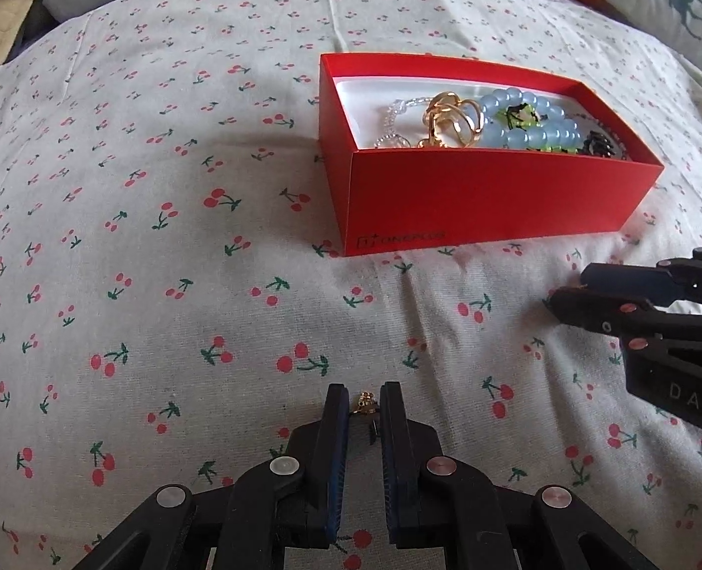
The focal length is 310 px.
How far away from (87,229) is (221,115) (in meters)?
0.11

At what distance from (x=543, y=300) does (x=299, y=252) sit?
11.5 centimetres

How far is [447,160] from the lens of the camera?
12.6cm

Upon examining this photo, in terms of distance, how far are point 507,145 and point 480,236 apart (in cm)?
4.8

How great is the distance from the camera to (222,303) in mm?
140

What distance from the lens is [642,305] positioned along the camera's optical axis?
0.359 ft

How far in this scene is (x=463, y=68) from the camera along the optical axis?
0.589 ft

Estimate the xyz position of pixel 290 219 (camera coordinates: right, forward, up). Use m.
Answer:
(-0.028, 0.167, 0.031)

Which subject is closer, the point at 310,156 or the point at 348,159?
the point at 348,159

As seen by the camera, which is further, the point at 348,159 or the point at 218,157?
the point at 218,157

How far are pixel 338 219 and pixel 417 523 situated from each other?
131 mm

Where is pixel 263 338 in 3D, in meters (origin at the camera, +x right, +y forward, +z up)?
(-0.033, 0.135, -0.020)

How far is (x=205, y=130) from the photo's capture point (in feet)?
0.67

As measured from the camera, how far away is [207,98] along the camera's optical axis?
22.5cm

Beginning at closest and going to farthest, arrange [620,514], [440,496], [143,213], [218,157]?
[440,496] < [620,514] < [143,213] < [218,157]

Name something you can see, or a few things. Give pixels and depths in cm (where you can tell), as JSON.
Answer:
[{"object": "tiny gold earring", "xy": [366, 401], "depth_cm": 12.3}, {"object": "red box", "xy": [492, 198], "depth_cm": 14.6}, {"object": "pillow", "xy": [693, 12]}]

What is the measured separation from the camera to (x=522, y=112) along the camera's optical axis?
6.67 inches

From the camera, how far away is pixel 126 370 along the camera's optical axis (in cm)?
12.4
